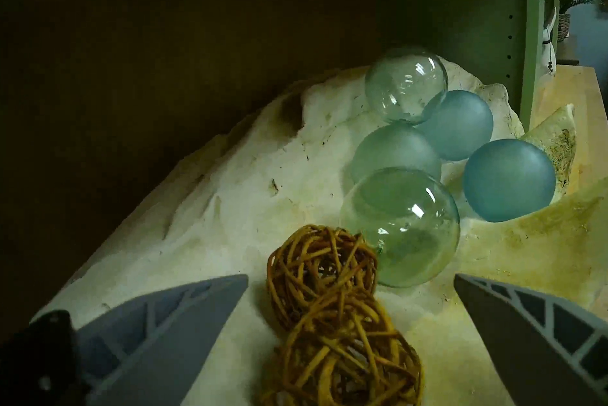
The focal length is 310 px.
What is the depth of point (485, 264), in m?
0.268
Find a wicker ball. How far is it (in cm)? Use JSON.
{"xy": [319, 258], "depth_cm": 19.6}
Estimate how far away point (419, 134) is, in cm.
34.4
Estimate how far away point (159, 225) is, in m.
0.221
